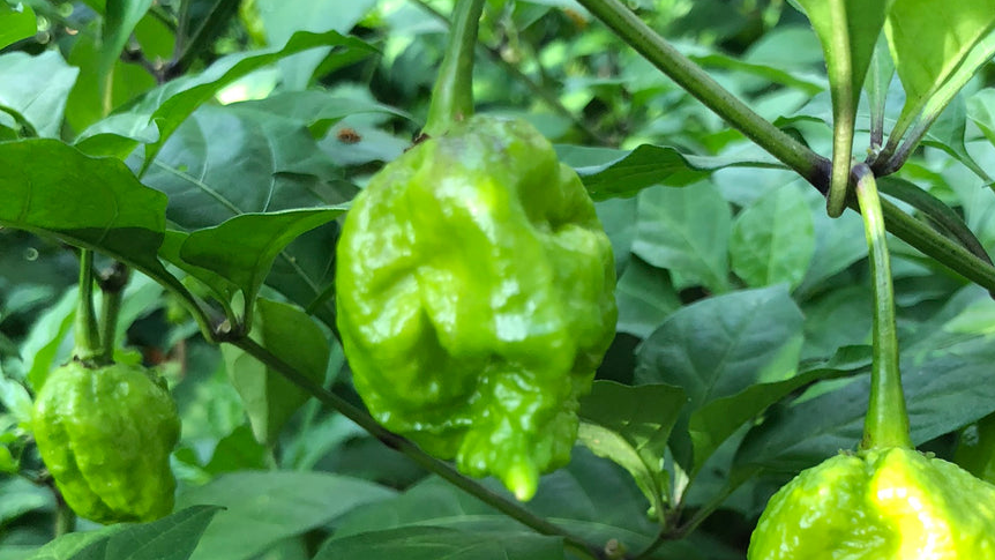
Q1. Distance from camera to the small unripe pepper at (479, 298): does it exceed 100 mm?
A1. Yes.

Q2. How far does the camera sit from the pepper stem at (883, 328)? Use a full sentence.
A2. Looking through the camera, the pepper stem at (883, 328) is about 23 cm away.

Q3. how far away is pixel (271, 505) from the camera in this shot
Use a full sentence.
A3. In camera coordinates, pixel (271, 505) has a depth of 36 cm.

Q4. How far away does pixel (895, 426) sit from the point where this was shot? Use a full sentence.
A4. The camera is separated from pixel (895, 426) by 23 cm.

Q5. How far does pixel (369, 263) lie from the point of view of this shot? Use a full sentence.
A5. The estimated depth of pixel (369, 263) from the camera is 22 cm.

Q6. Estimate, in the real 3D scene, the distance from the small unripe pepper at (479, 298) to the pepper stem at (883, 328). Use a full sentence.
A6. Taking depth into account, the small unripe pepper at (479, 298) and the pepper stem at (883, 328) are 6 cm apart.

